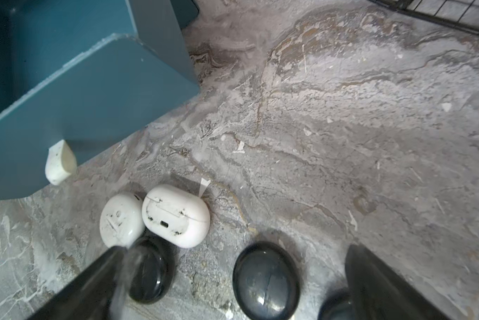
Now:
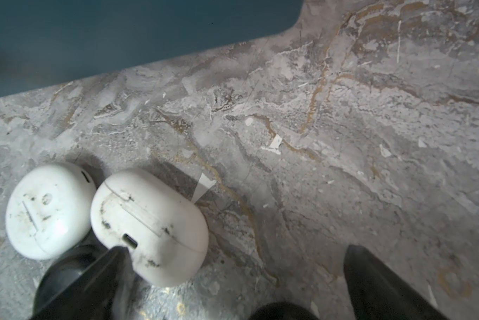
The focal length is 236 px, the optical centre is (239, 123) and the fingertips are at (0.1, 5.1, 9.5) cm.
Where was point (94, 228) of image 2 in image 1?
[145, 223]
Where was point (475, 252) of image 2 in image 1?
[375, 181]
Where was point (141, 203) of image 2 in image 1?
[166, 201]
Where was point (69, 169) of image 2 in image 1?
[127, 195]
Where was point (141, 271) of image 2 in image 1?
[172, 239]
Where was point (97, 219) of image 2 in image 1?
[145, 217]
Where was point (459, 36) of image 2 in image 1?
[342, 42]
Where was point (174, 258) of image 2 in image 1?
[188, 227]
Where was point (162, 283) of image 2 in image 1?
[186, 244]
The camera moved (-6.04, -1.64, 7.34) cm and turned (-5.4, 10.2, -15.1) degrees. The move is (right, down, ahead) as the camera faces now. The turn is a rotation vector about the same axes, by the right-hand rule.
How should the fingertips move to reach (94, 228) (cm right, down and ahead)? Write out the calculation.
Same point in image 1: (145, 223)
Lens distortion: small
With the camera's turn undone = (145, 223) rotated by (5.4, -10.2, 15.1) degrees = (74, 171)
Parallax in y = 171 − 228 = -57 px
Pixels from centre = 171 − 123 = 48 px
Depth = (focal length × move down − pixels from centre × move ahead) / parallax = (236 × (-1.64) − 48 × 7.34) / (-57) = (-387.04 − 352.32) / (-57) = -739.36 / (-57) = 13.0 cm
Right of the camera ≈ -8.0 cm
Down from the camera ≈ 5.4 cm
From the fingertips = (right, down, depth) − fingertips = (-8.0, 5.4, 13.0) − (0.1, 5.1, 9.5) = (-8.1, 0.3, 3.5) cm
Would closing now pinch that exact spot? no
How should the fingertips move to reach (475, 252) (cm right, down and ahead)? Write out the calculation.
Same point in image 1: (375, 181)
Lens distortion: small
With the camera's turn undone = (375, 181) rotated by (5.4, -10.2, 15.1) degrees = (307, 180)
Parallax in x = 307 − 475 = -168 px
Pixels from centre = 307 − 239 = 68 px
Depth = (focal length × move right − pixels from centre × move ahead) / parallax = (236 × (-6.04) − 68 × 7.34) / (-168) = (-1425.44 − 499.12) / (-168) = -1924.56 / (-168) = 11.5 cm
Right of the camera ≈ 11.5 cm
Down from the camera ≈ 5.9 cm
From the fingertips = (right, down, depth) − fingertips = (11.5, 5.9, 11.5) − (0.1, 5.1, 9.5) = (11.4, 0.8, 2.0) cm
Would closing now pinch that exact spot? no
